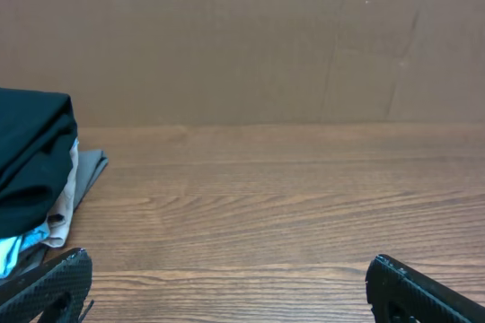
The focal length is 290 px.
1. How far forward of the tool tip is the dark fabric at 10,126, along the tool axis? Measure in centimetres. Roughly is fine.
approximately 23 cm
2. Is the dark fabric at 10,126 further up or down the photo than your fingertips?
up
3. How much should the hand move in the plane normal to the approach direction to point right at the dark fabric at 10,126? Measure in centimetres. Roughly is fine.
left 24 cm and down 3 cm
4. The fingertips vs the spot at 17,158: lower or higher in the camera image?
lower
